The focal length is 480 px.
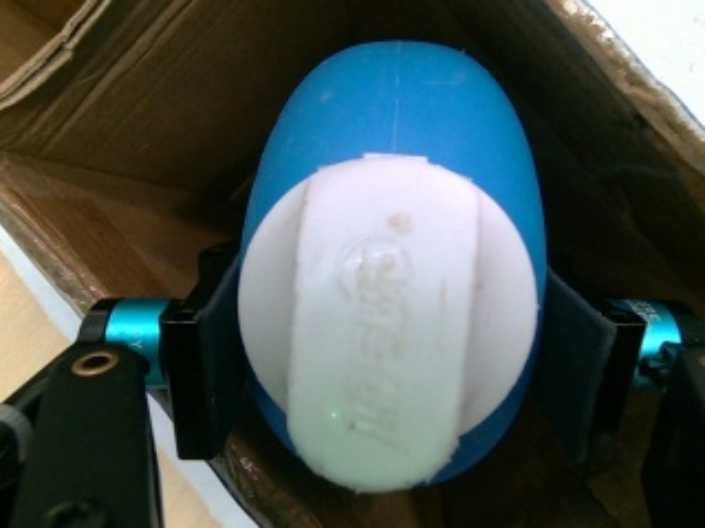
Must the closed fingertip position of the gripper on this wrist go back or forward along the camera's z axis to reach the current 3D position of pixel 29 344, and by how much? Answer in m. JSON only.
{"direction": "forward", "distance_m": 0.168}

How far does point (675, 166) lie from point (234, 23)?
101 millimetres

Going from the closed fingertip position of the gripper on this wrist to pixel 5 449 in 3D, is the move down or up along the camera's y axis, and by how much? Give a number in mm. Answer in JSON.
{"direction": "down", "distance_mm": 18}

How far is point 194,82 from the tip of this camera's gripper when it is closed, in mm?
75

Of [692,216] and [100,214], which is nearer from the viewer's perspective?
[692,216]

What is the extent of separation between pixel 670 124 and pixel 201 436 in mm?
90

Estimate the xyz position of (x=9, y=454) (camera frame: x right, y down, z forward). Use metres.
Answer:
(-0.047, 0.026, 0.063)

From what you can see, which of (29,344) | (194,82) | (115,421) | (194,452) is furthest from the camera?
(29,344)

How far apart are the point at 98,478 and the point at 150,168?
11.7 centimetres

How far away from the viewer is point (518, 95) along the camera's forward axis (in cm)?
10.8

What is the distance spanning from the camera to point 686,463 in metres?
0.066

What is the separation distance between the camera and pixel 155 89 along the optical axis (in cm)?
11.5

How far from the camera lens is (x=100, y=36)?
0.088 meters

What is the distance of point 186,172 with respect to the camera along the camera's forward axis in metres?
0.172

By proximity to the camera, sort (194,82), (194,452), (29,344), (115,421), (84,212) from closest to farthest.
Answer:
(115,421) → (194,452) → (84,212) → (194,82) → (29,344)

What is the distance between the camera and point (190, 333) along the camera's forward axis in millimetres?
74

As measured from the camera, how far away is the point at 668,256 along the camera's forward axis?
0.341 feet

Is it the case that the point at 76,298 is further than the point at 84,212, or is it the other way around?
the point at 84,212

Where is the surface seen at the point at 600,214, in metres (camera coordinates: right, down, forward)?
(0.061, -0.012, 0.120)

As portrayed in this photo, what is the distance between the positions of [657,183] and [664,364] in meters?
0.033

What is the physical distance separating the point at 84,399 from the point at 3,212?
0.152 ft

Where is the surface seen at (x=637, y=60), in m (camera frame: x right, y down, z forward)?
(0.044, -0.032, 0.075)

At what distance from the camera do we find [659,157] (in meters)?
0.082

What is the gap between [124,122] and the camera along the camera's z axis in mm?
117

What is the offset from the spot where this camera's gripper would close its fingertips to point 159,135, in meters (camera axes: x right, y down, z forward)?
(-0.061, -0.045, 0.022)

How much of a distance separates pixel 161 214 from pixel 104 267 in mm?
57

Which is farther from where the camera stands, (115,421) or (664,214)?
(664,214)
